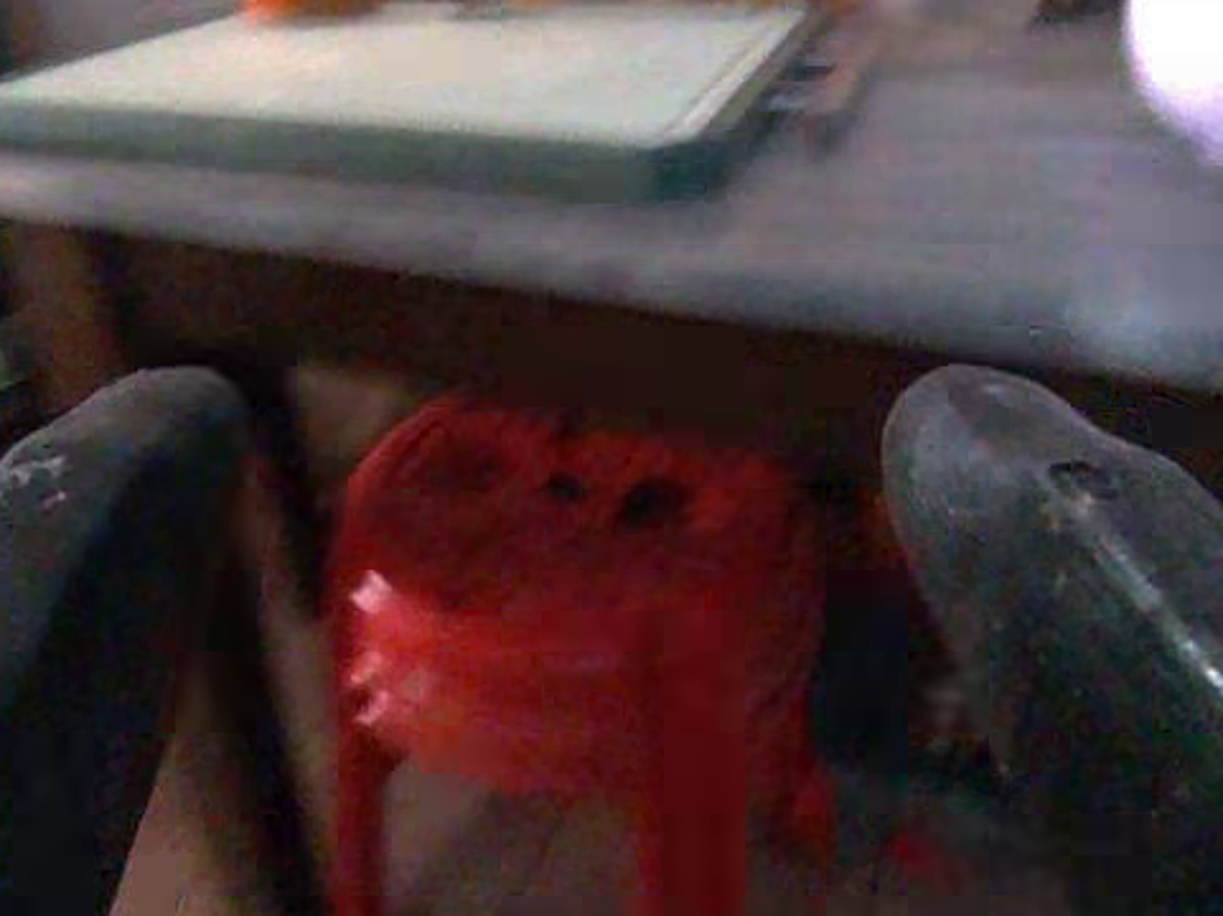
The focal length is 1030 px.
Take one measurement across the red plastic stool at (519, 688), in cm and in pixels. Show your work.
Real size ≈ 28.0 cm
Edge pixels: (339, 688), (804, 688)
Size in the image = 804 - 339 = 465 px
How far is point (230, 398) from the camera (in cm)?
9.5
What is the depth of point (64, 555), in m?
0.065
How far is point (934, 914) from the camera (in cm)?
81.6
